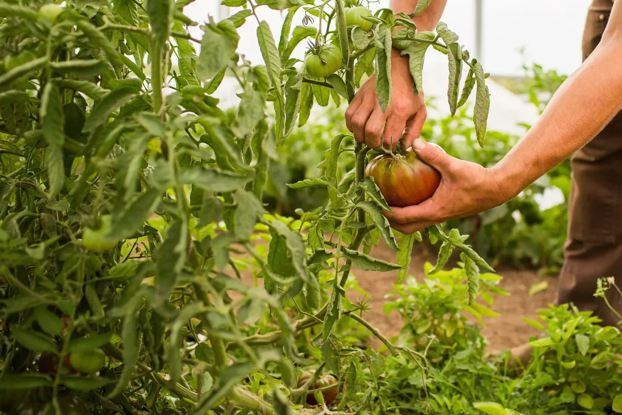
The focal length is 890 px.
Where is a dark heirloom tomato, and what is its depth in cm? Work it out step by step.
Pixel: (403, 178)
Opposite edges: (366, 167), (437, 188)
Span in the image = √((437 − 366)² + (188 − 167)²) = 74 px
True span ≈ 9.6 cm
Depth = focal length × true span / span in the image = 890 × 9.6 / 74 = 115.5 cm
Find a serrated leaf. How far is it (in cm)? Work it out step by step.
Pixel: (53, 135)
Opposite edges: (51, 82), (56, 195)
Span in the image = √((56 − 51)² + (195 − 82)²) = 113 px
True span ≈ 10.6 cm
Depth = focal length × true span / span in the image = 890 × 10.6 / 113 = 83.5 cm
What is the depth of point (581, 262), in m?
1.70
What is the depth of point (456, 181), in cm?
118.4
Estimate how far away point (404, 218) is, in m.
1.15
